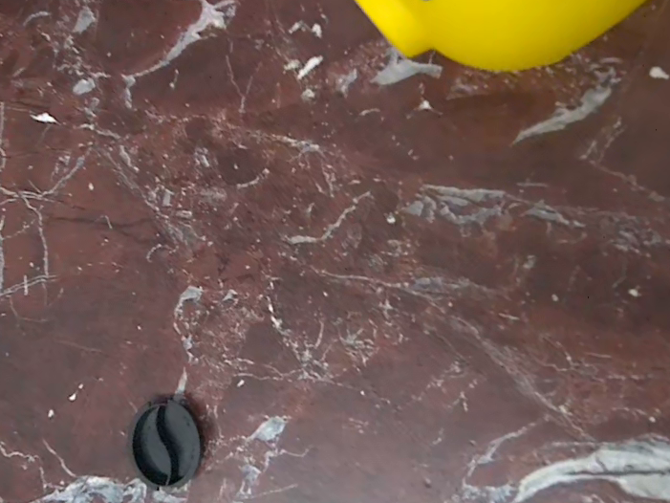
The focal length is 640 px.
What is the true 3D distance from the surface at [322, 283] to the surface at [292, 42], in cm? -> 9.6cm
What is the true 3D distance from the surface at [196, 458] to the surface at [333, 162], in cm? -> 12.6cm
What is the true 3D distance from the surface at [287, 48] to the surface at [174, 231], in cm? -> 8.8cm
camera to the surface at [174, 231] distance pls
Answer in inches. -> 11.1in
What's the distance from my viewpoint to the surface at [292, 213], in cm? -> 26.5cm
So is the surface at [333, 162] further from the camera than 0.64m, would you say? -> no
